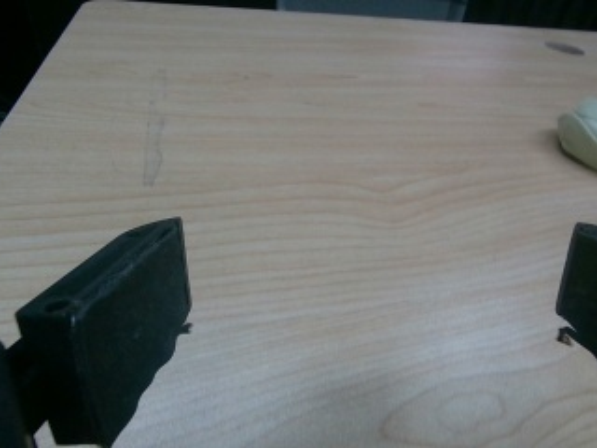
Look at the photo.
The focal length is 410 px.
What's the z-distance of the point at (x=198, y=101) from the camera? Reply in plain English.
The range from the camera to the point at (x=198, y=101) is 28.8 cm.
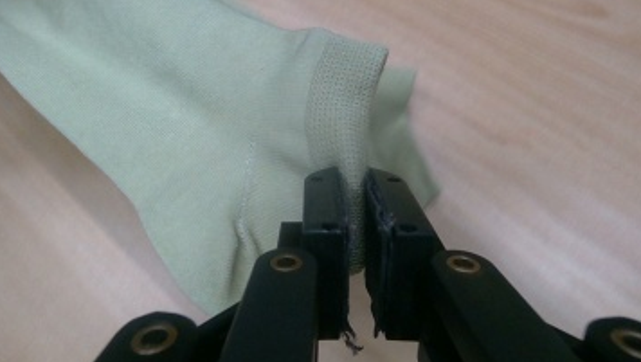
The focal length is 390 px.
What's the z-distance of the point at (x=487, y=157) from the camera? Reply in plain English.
The range from the camera to the point at (x=487, y=157) is 18.5 cm.
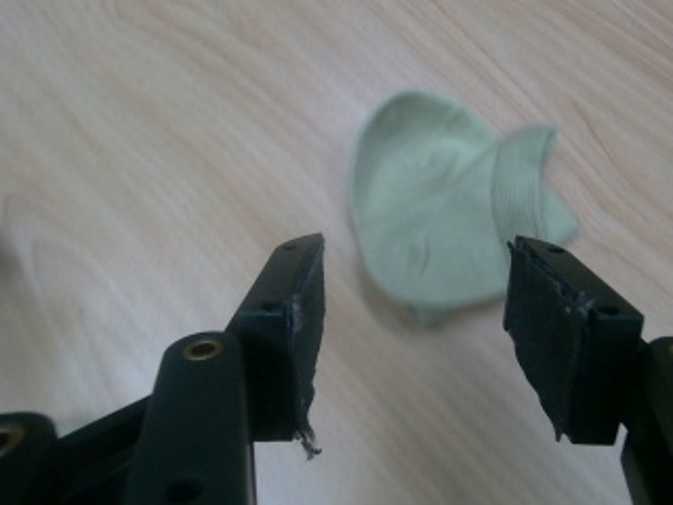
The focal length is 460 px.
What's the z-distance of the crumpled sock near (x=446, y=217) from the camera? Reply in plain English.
The range from the camera to the crumpled sock near (x=446, y=217) is 19.0 cm.
